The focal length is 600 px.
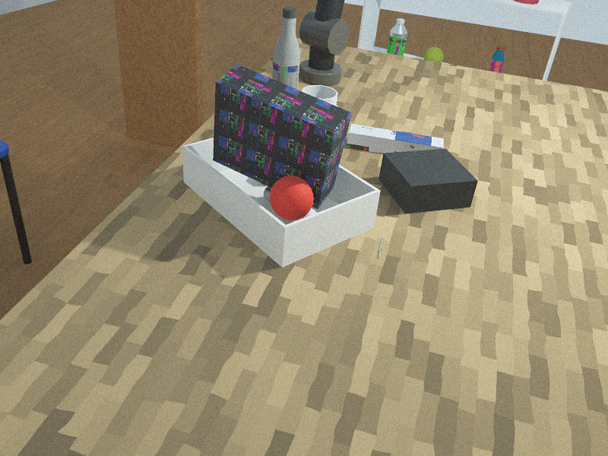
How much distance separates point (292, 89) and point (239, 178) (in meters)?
0.248

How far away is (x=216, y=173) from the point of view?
3.298ft

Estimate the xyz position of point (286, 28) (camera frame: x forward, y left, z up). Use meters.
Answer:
(1.300, 0.038, 0.429)

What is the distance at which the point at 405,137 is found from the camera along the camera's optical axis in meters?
1.267

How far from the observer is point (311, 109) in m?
0.922

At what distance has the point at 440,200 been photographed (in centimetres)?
109.5

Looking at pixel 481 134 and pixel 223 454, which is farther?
pixel 481 134

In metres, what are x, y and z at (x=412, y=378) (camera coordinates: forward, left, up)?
(0.772, -0.138, -0.192)

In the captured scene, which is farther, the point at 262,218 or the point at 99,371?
the point at 262,218

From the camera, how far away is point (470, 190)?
1103 mm

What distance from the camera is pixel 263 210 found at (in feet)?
3.038

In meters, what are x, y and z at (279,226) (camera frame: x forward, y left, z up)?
(0.904, 0.037, 0.002)

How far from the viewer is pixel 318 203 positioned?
1003 millimetres

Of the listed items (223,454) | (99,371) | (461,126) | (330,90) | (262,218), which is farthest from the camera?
(461,126)

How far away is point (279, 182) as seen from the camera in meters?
0.947

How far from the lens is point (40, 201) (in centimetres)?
246.0

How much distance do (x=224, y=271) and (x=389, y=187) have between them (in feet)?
1.273

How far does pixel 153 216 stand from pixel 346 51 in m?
1.009

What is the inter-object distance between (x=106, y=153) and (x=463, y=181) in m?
2.143

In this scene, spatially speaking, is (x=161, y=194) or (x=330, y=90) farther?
(x=330, y=90)

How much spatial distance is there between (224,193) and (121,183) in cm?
175.2

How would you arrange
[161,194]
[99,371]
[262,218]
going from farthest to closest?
[161,194], [262,218], [99,371]

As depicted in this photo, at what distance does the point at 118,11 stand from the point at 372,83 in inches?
60.09
